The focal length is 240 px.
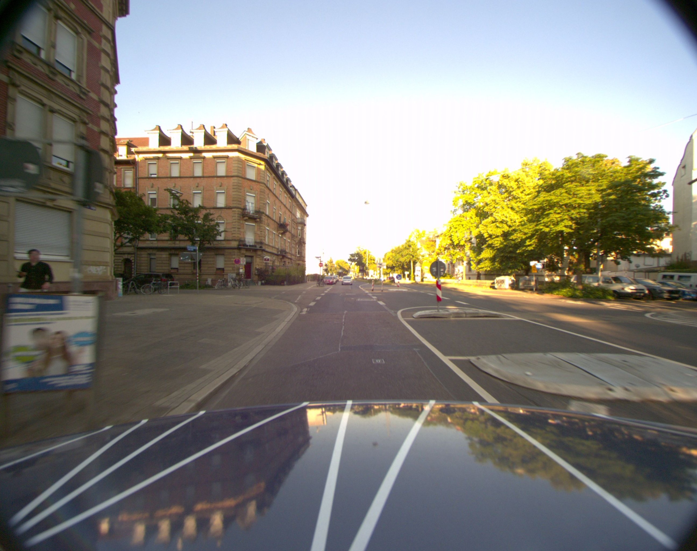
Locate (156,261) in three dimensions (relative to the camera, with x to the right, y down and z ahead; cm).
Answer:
(-2279, -198, 2879)

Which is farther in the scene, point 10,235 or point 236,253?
point 236,253

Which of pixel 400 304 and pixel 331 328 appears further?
pixel 400 304

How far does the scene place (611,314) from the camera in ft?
33.7

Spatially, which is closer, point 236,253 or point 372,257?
point 236,253

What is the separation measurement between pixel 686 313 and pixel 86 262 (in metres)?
26.4

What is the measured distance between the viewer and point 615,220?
55.9ft

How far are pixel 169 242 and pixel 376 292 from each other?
2490 centimetres

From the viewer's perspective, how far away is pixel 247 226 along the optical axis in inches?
1138

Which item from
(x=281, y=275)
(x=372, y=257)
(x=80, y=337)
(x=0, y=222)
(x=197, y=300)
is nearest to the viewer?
(x=80, y=337)

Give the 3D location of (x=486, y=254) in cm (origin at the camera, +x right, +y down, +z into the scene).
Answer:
(1815, -321, 3258)

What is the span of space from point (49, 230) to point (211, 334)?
869 cm

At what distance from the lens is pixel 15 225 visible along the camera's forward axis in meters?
8.21

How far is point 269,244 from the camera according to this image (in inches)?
1264

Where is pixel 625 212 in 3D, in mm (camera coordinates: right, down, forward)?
(18601, -4430, 16546)

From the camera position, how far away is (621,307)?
1317 centimetres

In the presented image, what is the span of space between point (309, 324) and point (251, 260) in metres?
24.2

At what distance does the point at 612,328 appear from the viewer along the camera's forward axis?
24.5 ft

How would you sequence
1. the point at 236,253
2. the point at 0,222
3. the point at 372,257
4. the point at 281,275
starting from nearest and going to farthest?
the point at 0,222 → the point at 236,253 → the point at 281,275 → the point at 372,257

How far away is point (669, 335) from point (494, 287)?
1048 inches

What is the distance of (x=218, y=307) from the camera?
10907mm

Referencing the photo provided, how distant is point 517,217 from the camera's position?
28706mm

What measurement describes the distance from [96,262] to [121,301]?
2.33 metres
